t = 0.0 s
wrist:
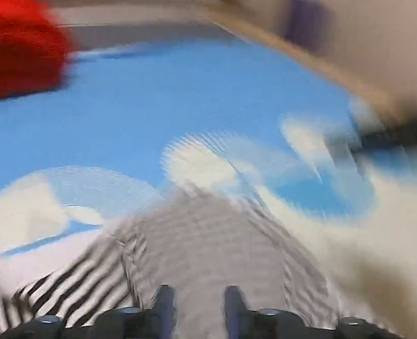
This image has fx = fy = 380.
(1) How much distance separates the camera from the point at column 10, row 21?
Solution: About 23.5 inches.
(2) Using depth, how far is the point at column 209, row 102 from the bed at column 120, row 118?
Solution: About 9.2 inches.
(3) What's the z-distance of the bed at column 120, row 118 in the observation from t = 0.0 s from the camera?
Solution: About 28.9 inches.
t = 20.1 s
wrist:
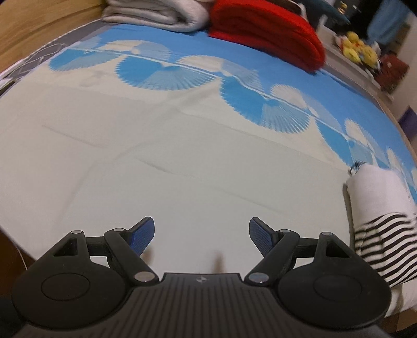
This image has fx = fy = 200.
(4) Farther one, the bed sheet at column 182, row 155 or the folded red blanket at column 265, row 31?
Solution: The folded red blanket.
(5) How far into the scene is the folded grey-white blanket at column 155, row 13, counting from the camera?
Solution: About 25.0 inches.
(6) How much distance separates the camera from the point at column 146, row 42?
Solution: About 22.1 inches.
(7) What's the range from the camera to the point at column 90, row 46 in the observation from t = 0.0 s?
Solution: About 40.8 inches.
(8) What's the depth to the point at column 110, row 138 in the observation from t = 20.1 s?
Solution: About 12.2 inches.
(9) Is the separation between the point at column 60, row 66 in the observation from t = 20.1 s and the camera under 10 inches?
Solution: No.
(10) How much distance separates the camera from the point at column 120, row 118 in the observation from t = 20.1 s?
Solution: About 13.2 inches.
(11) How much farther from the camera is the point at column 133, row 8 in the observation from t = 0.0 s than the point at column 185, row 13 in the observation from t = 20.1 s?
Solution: 26.6 inches.
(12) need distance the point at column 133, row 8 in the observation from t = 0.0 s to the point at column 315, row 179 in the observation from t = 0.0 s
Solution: About 38.7 inches.
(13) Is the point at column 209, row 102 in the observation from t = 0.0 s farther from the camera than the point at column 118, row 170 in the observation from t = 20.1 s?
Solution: Yes.
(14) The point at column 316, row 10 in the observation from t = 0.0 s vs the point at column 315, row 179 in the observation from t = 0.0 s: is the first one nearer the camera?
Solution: No.
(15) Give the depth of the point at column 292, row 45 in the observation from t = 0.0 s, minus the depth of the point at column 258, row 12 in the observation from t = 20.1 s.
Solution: 31.6 inches.
